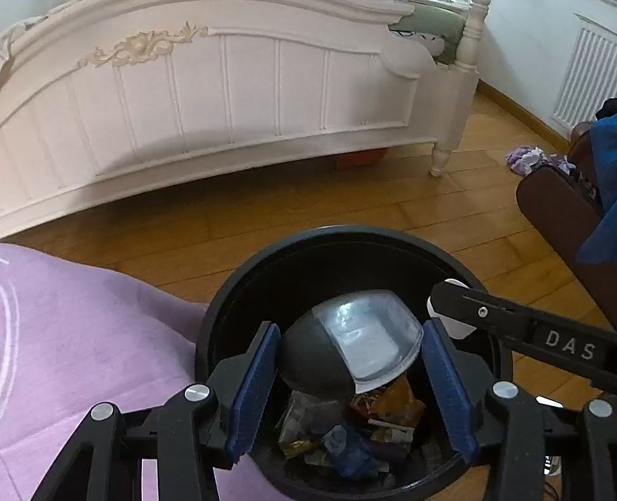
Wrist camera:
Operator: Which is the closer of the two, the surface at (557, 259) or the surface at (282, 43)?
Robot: The surface at (282, 43)
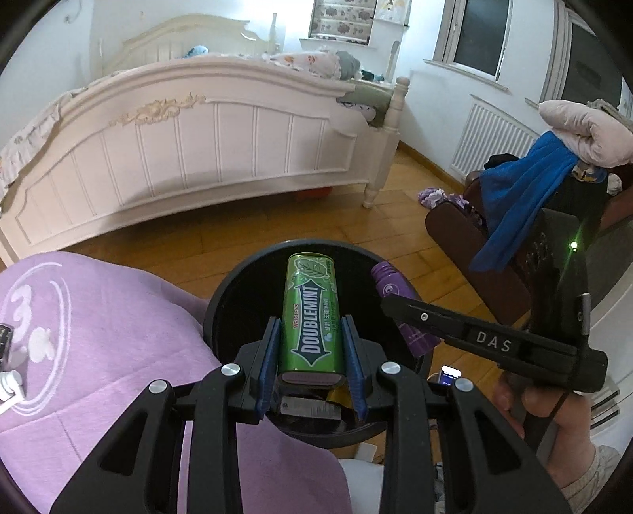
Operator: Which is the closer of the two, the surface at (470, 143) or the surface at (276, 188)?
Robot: The surface at (276, 188)
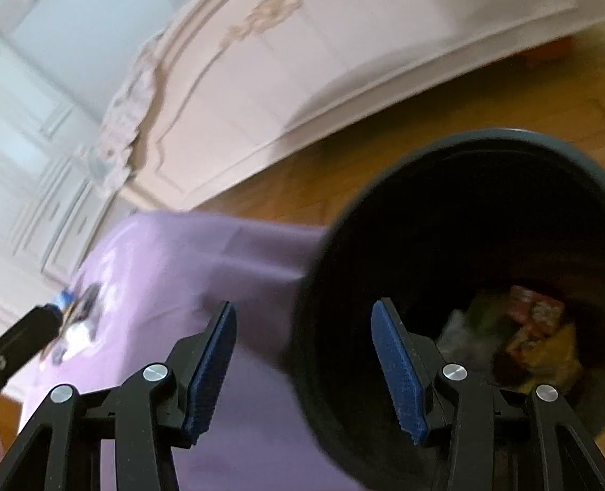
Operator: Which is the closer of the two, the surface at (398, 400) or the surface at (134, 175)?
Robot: The surface at (398, 400)
